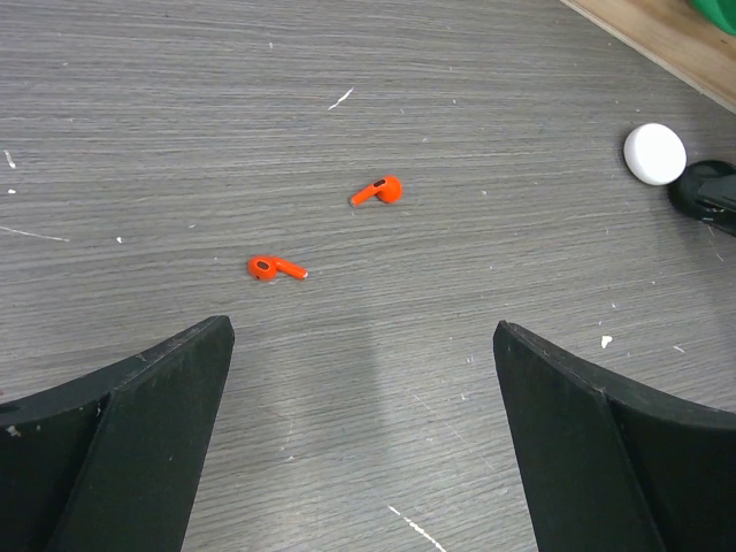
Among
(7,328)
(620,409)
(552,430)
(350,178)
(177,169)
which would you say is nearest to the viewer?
(620,409)

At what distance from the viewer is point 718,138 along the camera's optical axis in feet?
1.285

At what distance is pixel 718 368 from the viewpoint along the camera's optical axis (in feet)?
1.075

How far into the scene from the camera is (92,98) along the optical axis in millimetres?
247

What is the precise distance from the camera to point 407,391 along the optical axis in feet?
0.843

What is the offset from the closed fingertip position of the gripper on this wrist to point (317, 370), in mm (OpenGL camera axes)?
(-25, -34, -96)

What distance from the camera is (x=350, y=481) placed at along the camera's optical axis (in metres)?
0.236

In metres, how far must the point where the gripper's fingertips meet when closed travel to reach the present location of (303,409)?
0.108

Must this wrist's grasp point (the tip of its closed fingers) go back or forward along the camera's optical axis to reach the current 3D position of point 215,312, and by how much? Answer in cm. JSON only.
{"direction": "forward", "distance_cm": 8.8}

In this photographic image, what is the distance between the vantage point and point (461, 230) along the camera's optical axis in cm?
29.4

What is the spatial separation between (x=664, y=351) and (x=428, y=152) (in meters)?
0.219

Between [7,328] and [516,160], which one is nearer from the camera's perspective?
[7,328]

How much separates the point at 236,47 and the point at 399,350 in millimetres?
212

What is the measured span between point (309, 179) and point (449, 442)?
6.84 inches

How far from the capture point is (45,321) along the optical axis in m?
0.214

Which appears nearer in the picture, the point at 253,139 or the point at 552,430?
the point at 552,430

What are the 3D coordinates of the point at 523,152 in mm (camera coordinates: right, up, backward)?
(112, 91, -325)

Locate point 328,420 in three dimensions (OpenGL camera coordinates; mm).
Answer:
(-21, -76, -241)

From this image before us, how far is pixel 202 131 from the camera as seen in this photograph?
260mm

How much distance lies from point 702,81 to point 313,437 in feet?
1.442

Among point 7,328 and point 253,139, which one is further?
point 253,139

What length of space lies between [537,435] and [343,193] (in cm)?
19.5

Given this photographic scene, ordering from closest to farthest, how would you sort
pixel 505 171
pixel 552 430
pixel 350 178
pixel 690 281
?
1. pixel 552 430
2. pixel 350 178
3. pixel 505 171
4. pixel 690 281

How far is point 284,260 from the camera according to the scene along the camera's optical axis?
10.05 inches

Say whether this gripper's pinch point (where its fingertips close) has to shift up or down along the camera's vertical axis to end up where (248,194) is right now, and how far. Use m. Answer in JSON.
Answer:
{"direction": "up", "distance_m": 0.065}

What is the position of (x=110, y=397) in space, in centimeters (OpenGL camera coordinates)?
(-4.7, -2.2, -8.2)

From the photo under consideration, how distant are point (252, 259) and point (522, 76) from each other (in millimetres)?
253
